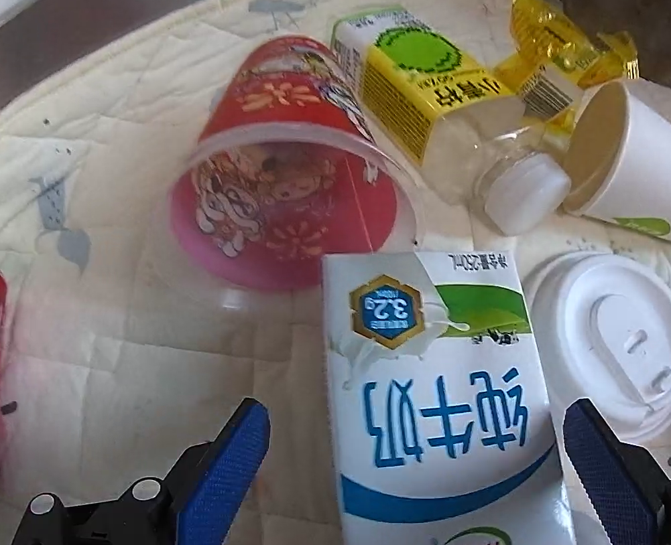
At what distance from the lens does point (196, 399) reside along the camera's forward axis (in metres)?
0.152

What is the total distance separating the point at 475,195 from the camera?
0.579ft

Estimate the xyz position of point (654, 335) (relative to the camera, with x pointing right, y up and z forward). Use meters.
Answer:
(0.133, -0.026, 0.135)

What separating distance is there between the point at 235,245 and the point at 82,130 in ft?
0.433

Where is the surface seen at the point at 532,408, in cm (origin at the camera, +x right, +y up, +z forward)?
(5.4, -3.8, 10.1)

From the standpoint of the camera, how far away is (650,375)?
127 mm

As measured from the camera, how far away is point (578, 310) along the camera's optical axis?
142mm

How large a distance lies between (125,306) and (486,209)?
0.553ft

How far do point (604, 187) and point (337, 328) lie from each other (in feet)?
0.425

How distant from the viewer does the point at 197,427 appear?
0.481 ft

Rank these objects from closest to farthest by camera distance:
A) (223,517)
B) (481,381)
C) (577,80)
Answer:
(223,517), (481,381), (577,80)

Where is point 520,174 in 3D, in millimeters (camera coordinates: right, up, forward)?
(74, 41, 154)

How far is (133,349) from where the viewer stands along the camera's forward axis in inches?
6.39

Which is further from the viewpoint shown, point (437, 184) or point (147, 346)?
point (437, 184)

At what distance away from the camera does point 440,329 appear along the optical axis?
4.55 inches

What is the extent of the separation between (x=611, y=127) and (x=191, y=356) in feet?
0.664

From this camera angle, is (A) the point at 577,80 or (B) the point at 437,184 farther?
(B) the point at 437,184

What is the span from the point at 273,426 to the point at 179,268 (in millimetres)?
83

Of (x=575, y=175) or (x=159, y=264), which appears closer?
(x=575, y=175)

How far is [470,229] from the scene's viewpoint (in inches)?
7.23

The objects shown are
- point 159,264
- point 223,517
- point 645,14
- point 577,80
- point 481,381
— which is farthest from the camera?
point 645,14

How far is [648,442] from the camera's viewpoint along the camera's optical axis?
0.129 metres
